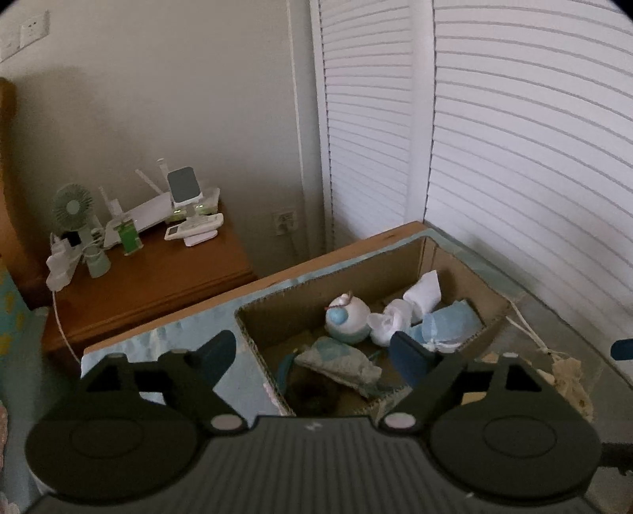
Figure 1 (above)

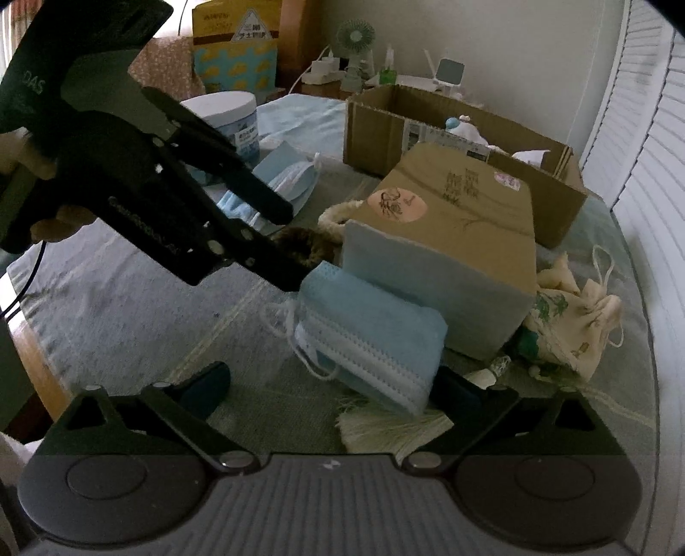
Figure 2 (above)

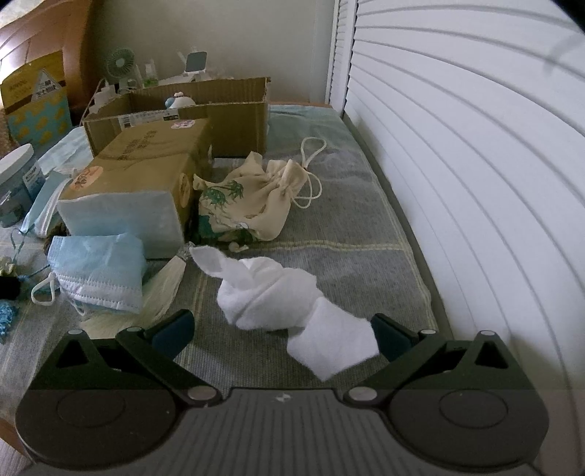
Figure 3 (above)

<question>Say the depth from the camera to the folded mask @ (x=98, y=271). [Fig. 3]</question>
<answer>The folded mask @ (x=98, y=271) is at a depth of 13.7 cm.</answer>
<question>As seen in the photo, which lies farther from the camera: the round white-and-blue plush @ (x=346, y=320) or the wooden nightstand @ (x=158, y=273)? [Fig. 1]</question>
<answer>Ranking the round white-and-blue plush @ (x=346, y=320) and the wooden nightstand @ (x=158, y=273) by depth, the farther comes out as the wooden nightstand.</answer>
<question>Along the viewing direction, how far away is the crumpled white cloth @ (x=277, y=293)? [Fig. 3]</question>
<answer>The depth of the crumpled white cloth @ (x=277, y=293) is 12.3 cm.</answer>
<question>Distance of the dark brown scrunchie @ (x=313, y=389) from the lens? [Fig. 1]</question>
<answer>The camera is separated from the dark brown scrunchie @ (x=313, y=389) by 24.9 cm.</answer>
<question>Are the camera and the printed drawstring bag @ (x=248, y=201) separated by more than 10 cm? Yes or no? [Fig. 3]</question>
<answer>yes</answer>
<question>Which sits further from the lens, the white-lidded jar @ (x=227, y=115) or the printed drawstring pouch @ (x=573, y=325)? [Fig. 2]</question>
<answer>Between the printed drawstring pouch @ (x=573, y=325) and the white-lidded jar @ (x=227, y=115), the one lying at greater depth is the white-lidded jar.</answer>
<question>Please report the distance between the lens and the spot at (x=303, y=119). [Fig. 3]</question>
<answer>The distance between the lens and the spot at (x=303, y=119) is 38.1 cm.</answer>
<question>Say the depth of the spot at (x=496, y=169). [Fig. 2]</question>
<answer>The depth of the spot at (x=496, y=169) is 19.9 cm.</answer>
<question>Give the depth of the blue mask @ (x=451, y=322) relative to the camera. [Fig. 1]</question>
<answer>The depth of the blue mask @ (x=451, y=322) is 24.6 cm.</answer>
